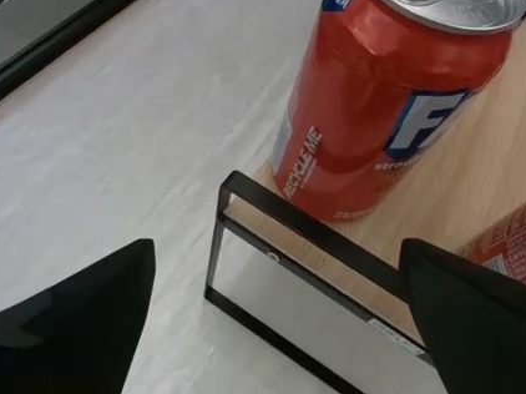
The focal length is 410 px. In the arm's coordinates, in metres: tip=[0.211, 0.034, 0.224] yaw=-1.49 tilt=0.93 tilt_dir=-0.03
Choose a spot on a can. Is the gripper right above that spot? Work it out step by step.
Can: pixel (420, 14)
Going straight down, the gripper lands at: (208, 374)
Offset right in the picture: about 0.039 m
Offset up in the picture: about 0.060 m
Picture right, in the arm's axes = (cos(yaw), sin(yaw)) = (cos(-1.49), sin(-1.49)) = (0.081, -0.997)
Picture up, in the arm's axes = (-sin(yaw), cos(yaw)) = (0.997, 0.081)
Move = offset right * picture right + offset up * picture up = 0.039 * (0.081, -0.997) + 0.060 * (0.997, 0.081) = (0.063, -0.034) m
Target = tip + move = (0.211, 0.034) + (0.063, -0.034) = (0.274, 0.000) m
Length of the move = sqrt(0.063^2 + (-0.034)^2) = 0.072 m
Lined up (within 0.02 m)? 0.072 >= 0.02, so no
